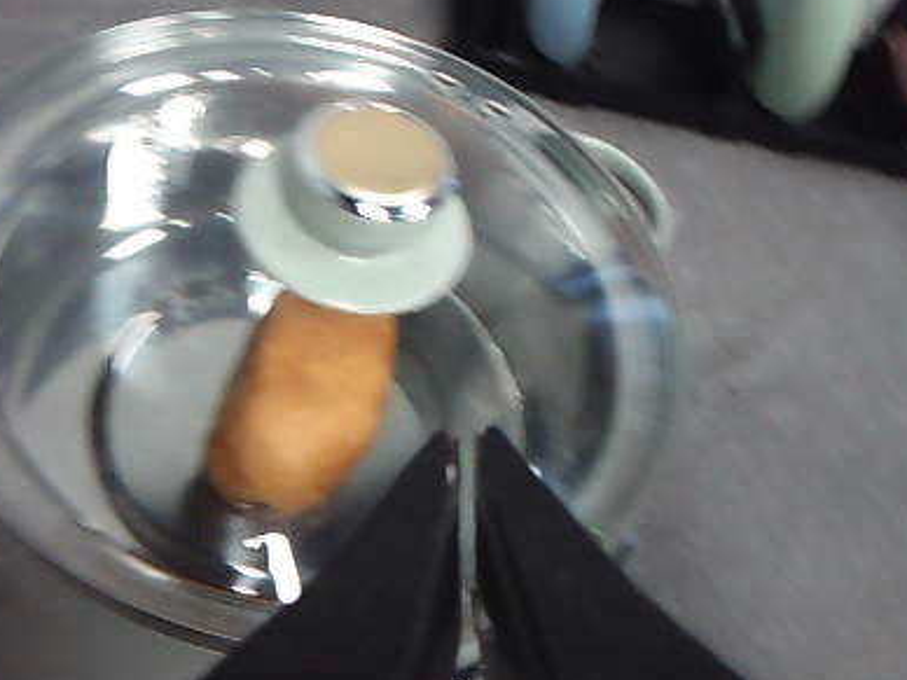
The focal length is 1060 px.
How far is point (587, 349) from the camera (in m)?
0.403
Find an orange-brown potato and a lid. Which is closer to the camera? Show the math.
Orange-brown potato: pixel (307, 393), depth: about 34.8 cm
Lid: pixel (188, 169), depth: about 41.2 cm
Compare the depths: 34.8 < 41.2
Closer: orange-brown potato
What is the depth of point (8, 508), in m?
0.265
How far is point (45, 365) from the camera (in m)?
0.387
